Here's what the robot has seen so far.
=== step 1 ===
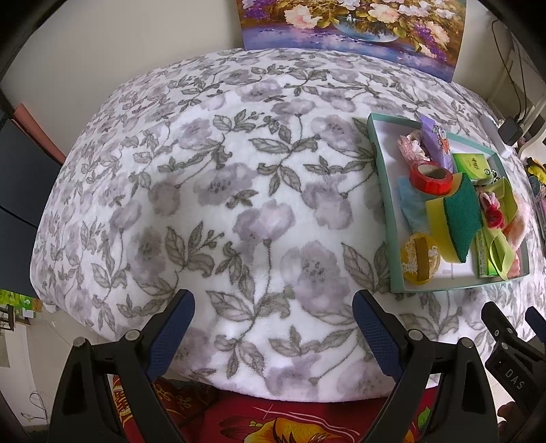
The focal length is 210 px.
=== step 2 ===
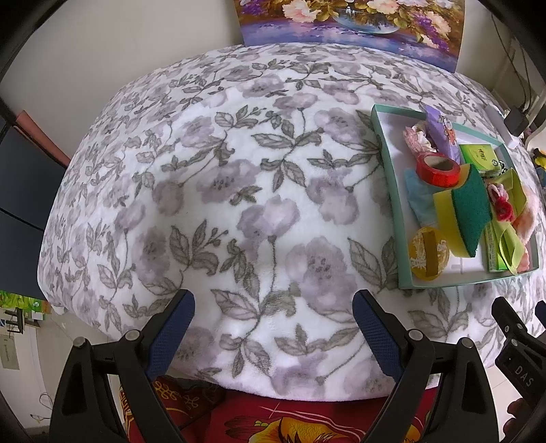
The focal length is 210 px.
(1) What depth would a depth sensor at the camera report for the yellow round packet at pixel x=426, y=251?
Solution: 161 millimetres
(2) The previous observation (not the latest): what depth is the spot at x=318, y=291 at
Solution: 195 millimetres
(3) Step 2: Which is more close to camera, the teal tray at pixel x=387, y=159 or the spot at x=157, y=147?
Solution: The teal tray at pixel x=387, y=159
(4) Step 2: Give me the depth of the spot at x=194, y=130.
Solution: 286 millimetres
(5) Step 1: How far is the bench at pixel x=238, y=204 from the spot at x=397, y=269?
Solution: 182 millimetres
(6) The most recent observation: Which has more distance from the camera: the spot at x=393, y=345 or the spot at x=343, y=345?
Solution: The spot at x=343, y=345
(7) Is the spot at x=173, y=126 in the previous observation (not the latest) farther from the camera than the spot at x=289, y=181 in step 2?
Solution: Yes
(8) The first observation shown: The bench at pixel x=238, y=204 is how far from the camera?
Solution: 235 millimetres
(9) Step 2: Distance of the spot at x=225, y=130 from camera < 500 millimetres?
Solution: Yes
